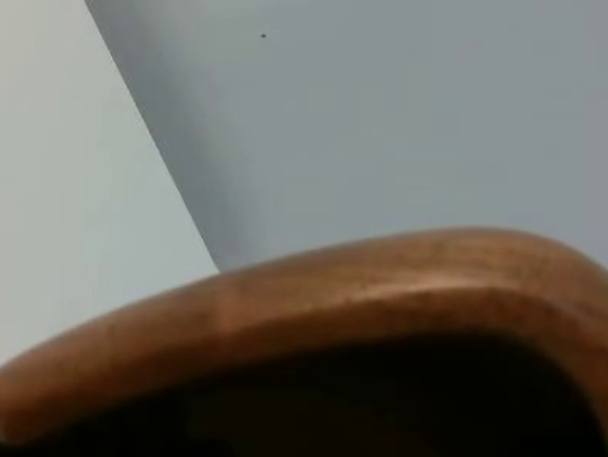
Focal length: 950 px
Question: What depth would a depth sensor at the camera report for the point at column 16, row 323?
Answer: The distance from the camera to the point at column 16, row 323 is 44.6 centimeters.

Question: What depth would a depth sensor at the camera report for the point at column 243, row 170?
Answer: The distance from the camera to the point at column 243, row 170 is 57.7 centimeters.

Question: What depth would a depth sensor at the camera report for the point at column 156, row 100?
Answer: The distance from the camera to the point at column 156, row 100 is 56.4 centimeters.

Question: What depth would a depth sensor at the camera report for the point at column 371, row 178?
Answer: The distance from the camera to the point at column 371, row 178 is 55.3 centimeters.

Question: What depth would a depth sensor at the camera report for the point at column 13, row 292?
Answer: The distance from the camera to the point at column 13, row 292 is 44.6 centimeters.

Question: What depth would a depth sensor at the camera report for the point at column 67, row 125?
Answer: The distance from the camera to the point at column 67, row 125 is 48.8 centimeters.

